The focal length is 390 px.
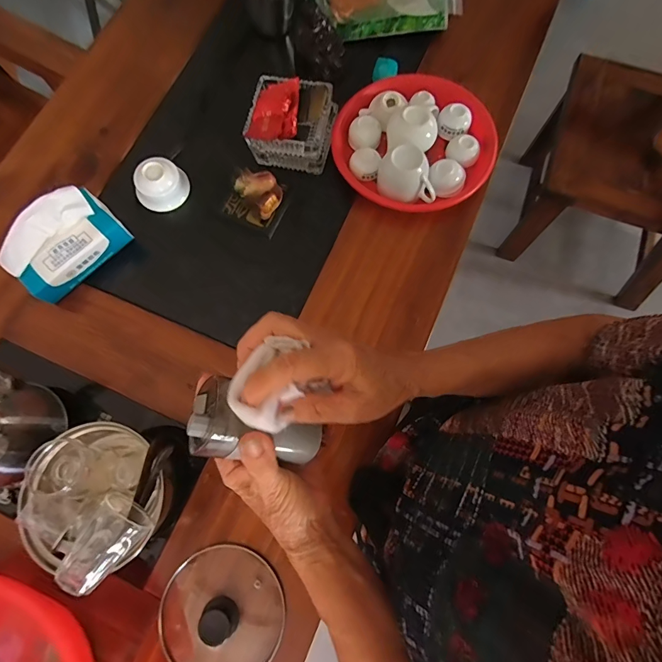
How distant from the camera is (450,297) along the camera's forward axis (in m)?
1.75

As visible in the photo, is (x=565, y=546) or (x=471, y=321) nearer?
(x=565, y=546)

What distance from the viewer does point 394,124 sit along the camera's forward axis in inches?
24.25

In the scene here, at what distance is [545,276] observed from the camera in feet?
4.31

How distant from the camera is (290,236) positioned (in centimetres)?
61.2

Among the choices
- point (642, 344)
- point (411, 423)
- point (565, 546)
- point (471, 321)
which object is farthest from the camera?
point (471, 321)

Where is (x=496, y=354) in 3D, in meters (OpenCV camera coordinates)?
(0.136, 0.019, 0.322)

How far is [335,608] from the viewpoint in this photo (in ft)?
0.96

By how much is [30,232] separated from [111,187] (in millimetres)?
165

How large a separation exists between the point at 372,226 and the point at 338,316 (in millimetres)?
150

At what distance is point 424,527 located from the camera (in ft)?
1.03

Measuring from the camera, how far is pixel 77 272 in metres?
0.58

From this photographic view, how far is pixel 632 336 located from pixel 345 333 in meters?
0.35

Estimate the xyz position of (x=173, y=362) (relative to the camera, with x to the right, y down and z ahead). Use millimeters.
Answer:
(-227, 46, 565)

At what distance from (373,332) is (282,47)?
60.2 cm

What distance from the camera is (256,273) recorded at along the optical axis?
60.1 cm

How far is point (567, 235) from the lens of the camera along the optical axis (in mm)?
1349

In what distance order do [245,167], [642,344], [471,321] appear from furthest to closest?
[471,321]
[245,167]
[642,344]

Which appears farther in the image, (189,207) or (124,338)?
(189,207)

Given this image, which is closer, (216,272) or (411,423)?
(411,423)

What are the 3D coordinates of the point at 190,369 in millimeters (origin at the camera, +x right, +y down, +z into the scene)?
(-201, 55, 562)

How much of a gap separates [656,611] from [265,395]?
0.677ft

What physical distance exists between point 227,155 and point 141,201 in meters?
0.16
